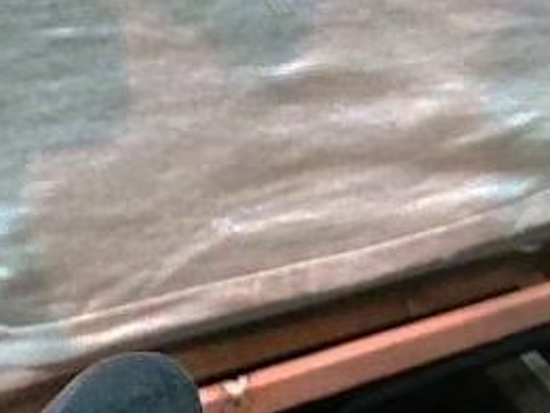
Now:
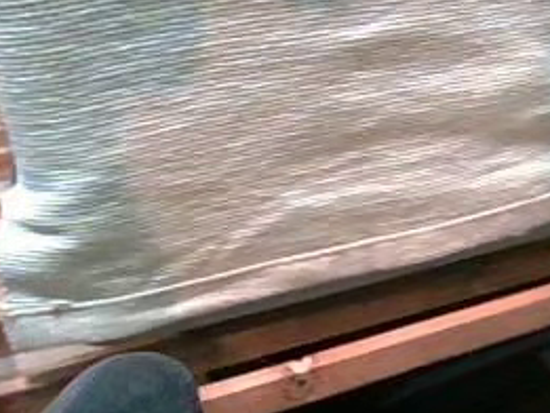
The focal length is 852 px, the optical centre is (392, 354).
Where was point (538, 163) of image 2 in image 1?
[463, 189]
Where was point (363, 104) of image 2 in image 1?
[289, 136]
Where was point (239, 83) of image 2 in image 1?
[166, 118]
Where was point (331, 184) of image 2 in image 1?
[261, 212]
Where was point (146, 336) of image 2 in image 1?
[84, 359]
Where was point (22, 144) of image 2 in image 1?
out of view
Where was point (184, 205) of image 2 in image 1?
[116, 234]
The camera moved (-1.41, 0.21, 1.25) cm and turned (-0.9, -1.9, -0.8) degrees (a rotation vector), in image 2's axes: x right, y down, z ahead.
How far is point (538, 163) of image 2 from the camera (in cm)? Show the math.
In image 1: (463, 189)
Lens distortion: small
Corrected for the turn = (463, 189) rotated by (0.9, 1.9, 0.8) degrees = (494, 176)
Parallax in x = 494 - 538 = -44 px
Pixels from centre = 494 - 392 = 102 px
Depth = (focal length * move right - pixels from centre * move ahead) / parallax = (852 * (-1.41) - 102 * 1.25) / (-44) = (-1201.32 - 127.5) / (-44) = -1328.82 / (-44) = 30.2 cm
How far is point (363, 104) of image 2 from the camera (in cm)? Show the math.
In image 1: (289, 136)
Lens distortion: small
Corrected for the turn = (289, 136) rotated by (0.9, 1.9, 0.8) degrees = (320, 121)
Parallax in x = 320 - 363 = -43 px
Pixels from centre = 320 - 392 = -72 px
Depth = (focal length * move right - pixels from centre * move ahead) / parallax = (852 * (-1.41) - (-72) * 1.25) / (-43) = (-1201.32 - (-90)) / (-43) = -1111.32 / (-43) = 25.8 cm
